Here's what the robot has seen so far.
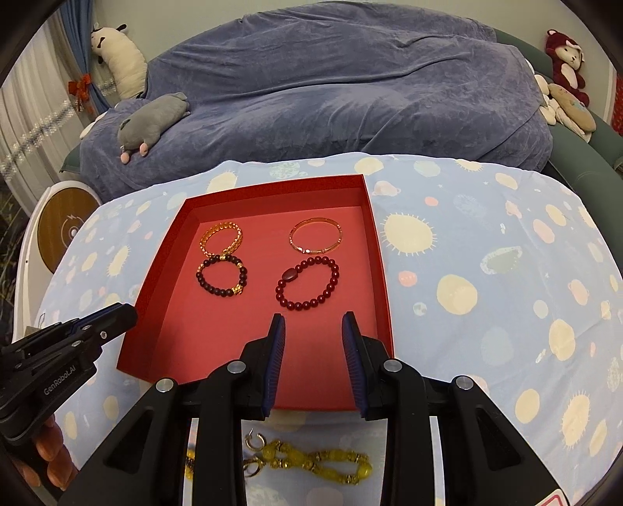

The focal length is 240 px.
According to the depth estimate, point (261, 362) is 3.2 inches from the camera.
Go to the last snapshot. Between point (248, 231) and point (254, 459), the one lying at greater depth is point (248, 231).
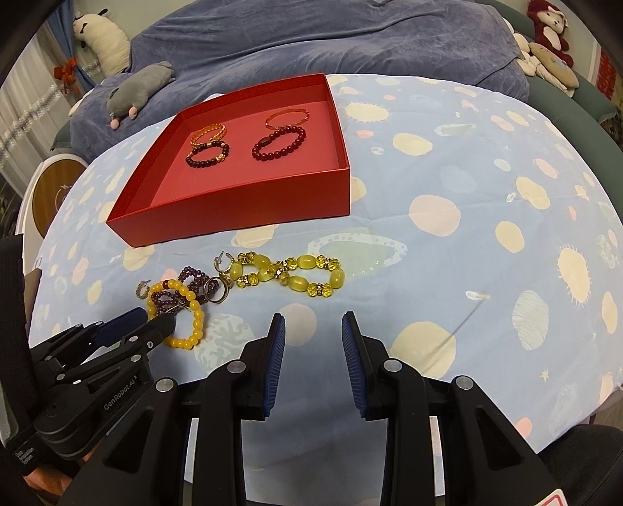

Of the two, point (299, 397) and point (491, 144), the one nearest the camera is point (299, 397).
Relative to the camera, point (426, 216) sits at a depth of 7.2 inches.
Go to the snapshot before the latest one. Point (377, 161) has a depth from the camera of 13.8 inches.
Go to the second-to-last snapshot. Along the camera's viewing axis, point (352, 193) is 11.2 inches out.
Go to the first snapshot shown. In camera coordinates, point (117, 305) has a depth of 5.4 inches.
